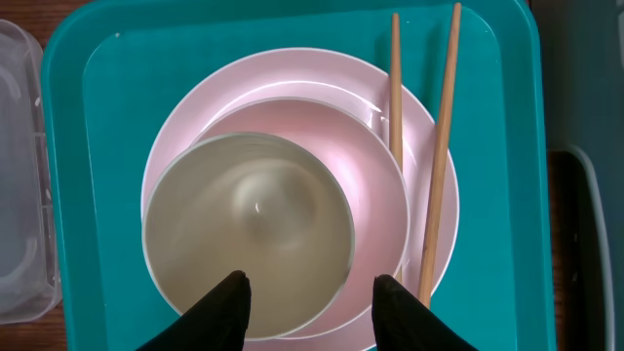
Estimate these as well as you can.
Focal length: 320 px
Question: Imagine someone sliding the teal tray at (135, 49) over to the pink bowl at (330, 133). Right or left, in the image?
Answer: right

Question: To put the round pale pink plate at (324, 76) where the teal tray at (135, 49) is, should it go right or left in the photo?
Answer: left

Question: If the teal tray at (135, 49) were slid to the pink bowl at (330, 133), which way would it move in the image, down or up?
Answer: down

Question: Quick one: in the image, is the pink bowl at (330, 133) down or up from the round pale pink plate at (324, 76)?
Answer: down

